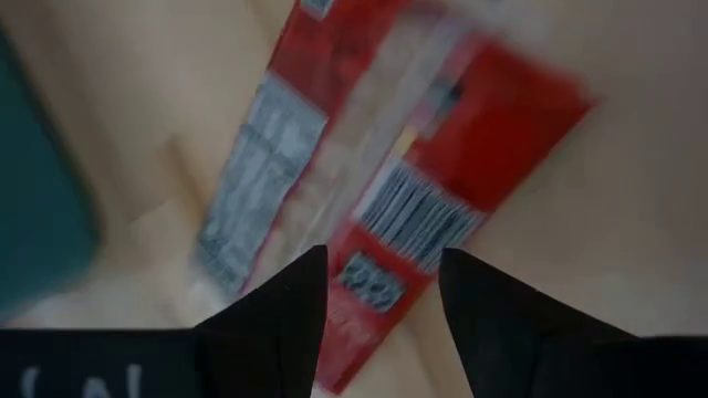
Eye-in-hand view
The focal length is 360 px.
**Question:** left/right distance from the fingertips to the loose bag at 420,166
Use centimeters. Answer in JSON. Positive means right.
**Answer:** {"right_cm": 1.1}

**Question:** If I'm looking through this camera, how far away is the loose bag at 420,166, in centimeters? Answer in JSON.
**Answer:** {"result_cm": 12.0}

